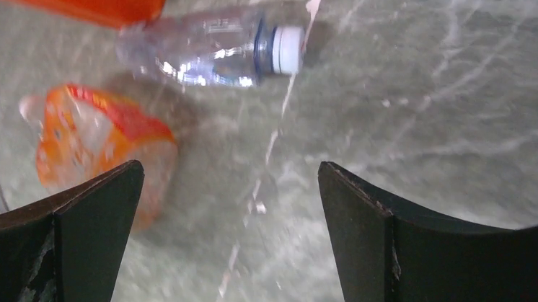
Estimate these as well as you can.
Which sideways direction should the gripper take to line up with the white cap at column 287, row 55?

right

Which sideways direction is toward the blue-labelled bottle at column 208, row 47 for the gripper, left or right?

left

Is the gripper's fingertip position short of the blue-labelled bottle after moving 60 mm forward? True or false?

True

